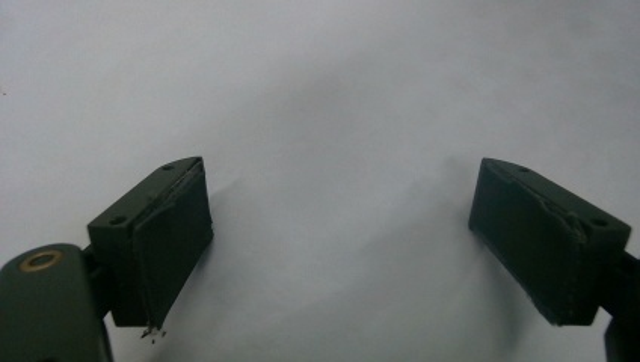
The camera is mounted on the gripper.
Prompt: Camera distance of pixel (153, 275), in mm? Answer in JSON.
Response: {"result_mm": 65}

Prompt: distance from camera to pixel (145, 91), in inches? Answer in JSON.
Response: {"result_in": 4.9}

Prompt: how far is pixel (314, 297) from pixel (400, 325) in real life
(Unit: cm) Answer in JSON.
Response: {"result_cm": 2.6}

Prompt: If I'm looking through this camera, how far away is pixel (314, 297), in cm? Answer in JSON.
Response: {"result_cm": 9.5}

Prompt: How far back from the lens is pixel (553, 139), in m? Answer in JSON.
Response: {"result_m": 0.120}

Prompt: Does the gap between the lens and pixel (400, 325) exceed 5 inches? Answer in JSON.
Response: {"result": false}

